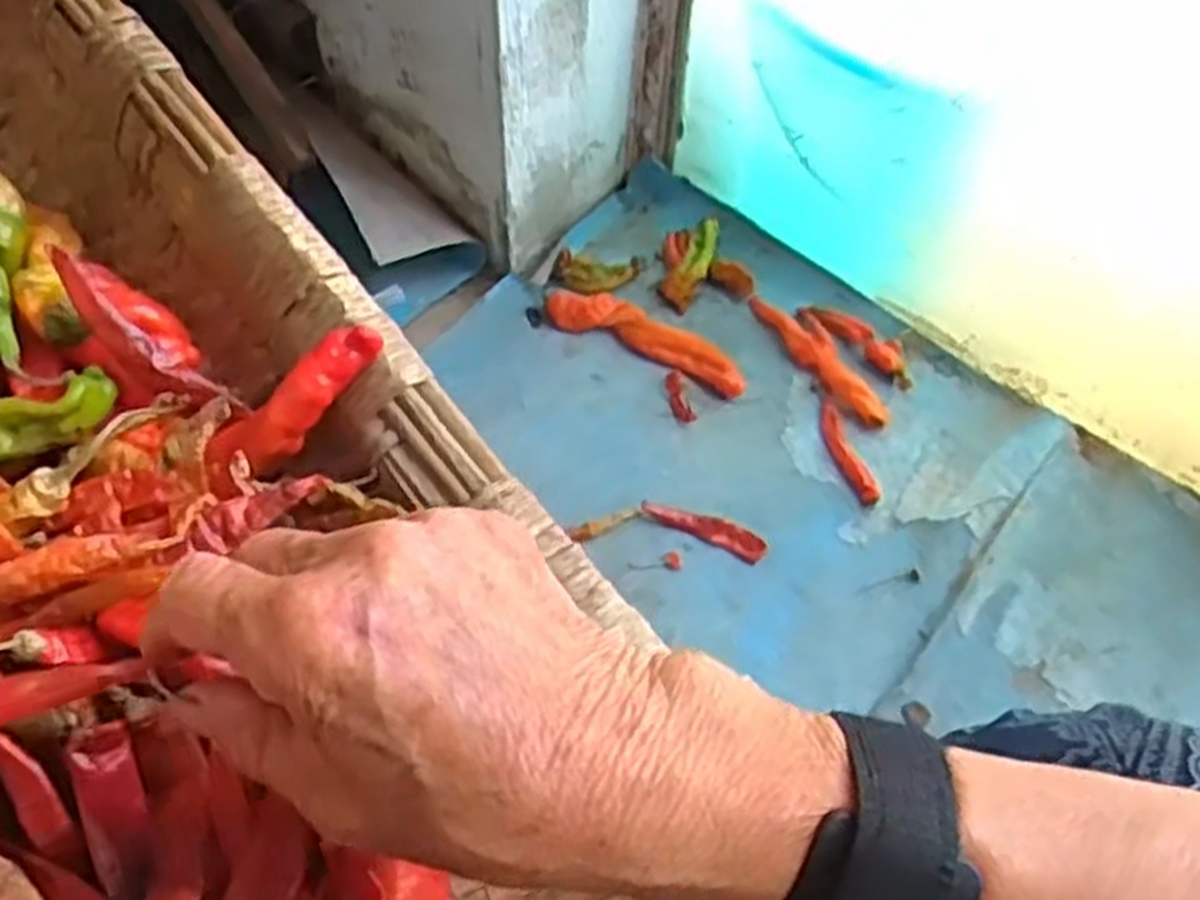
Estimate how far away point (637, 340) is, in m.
0.953
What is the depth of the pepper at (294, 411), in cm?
36.0
